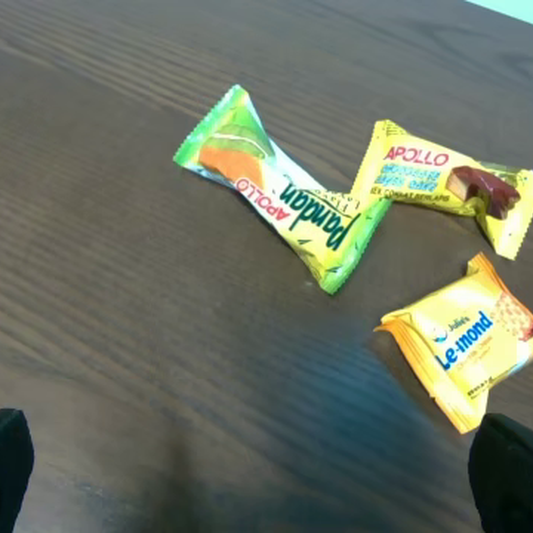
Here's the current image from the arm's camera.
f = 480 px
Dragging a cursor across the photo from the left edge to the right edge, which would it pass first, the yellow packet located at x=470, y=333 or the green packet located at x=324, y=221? the green packet
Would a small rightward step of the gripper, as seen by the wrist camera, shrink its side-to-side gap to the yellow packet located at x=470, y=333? yes
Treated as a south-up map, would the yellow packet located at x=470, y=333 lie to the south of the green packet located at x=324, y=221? no
